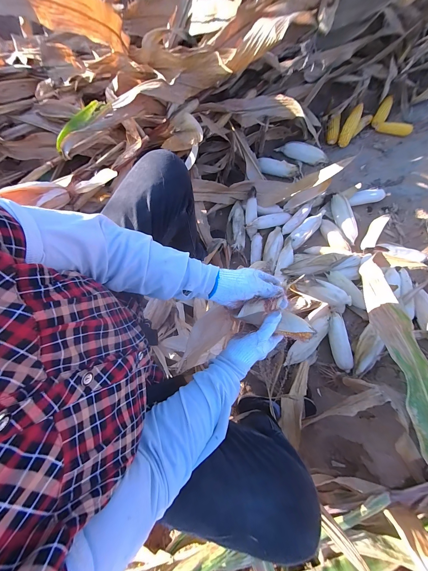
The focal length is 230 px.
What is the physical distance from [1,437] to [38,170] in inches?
29.02

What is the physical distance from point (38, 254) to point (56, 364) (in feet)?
0.396

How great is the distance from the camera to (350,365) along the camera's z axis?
792 millimetres

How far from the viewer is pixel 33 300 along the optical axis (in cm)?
21.5

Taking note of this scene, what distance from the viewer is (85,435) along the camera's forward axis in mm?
225

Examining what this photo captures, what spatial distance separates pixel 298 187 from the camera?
875mm

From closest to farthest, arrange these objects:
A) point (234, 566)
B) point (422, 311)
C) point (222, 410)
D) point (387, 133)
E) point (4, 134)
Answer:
1. point (222, 410)
2. point (234, 566)
3. point (4, 134)
4. point (422, 311)
5. point (387, 133)

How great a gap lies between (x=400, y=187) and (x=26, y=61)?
1469mm

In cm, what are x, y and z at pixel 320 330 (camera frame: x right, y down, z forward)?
(35.6, 14.9, 78.0)

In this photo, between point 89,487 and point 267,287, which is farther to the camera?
point 267,287

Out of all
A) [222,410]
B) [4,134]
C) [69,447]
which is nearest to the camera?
[69,447]

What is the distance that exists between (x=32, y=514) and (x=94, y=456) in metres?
0.054

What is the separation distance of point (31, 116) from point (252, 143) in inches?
30.41

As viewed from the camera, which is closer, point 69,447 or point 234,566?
point 69,447

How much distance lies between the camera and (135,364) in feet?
1.004

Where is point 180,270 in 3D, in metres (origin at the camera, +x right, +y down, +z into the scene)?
(-0.055, -0.025, 0.385)

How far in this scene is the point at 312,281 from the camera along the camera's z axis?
0.808 metres

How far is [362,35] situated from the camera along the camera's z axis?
95.0 centimetres

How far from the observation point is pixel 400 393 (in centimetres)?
68.1

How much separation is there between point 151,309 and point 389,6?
147.4 centimetres

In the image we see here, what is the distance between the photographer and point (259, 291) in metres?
0.418

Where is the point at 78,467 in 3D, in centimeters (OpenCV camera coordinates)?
(-12.2, 16.3, 20.8)
